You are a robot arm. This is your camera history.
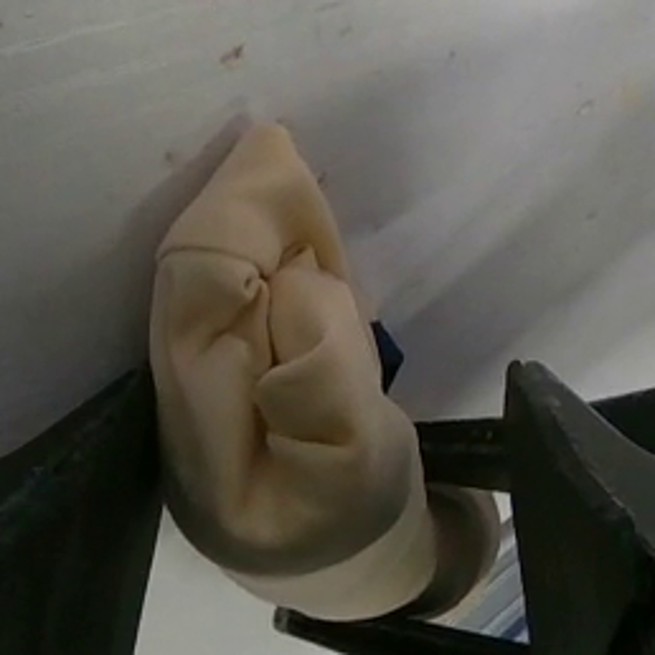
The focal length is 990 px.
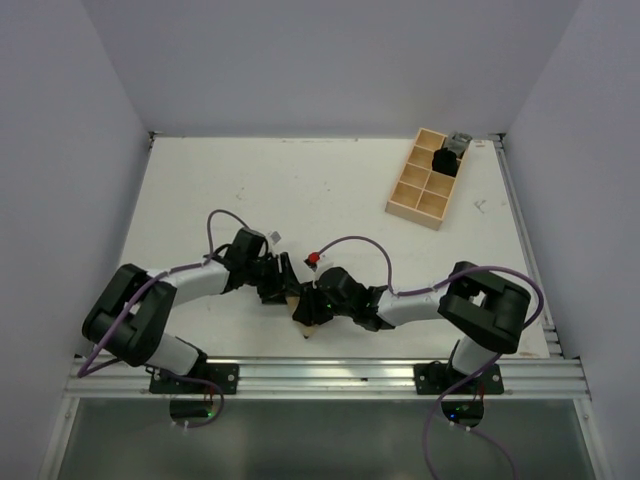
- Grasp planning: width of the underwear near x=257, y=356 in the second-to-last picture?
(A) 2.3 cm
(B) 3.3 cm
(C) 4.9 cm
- (B) 3.3 cm
